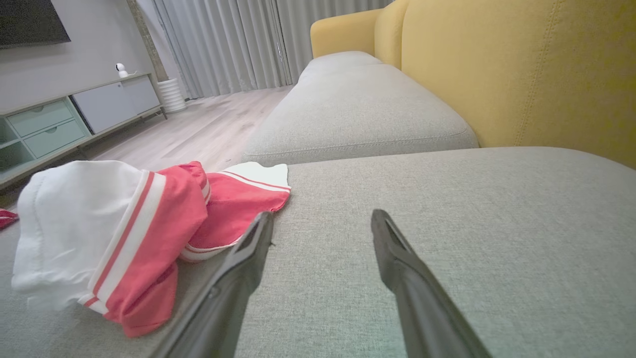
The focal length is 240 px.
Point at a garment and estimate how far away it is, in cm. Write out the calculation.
Location: (123, 233)
Opposite edges: (150, 332), (151, 171)
Size in pixels = sqrt((151 - 150)^2 + (332 - 171)^2) = 161 px
Physical size: about 11.8 cm
Depth = focal length * physical size / size in pixels = 240 * 11.8 / 161 = 17.6 cm
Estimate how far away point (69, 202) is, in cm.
15.9
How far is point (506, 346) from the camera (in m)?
0.136
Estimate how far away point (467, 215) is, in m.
0.226
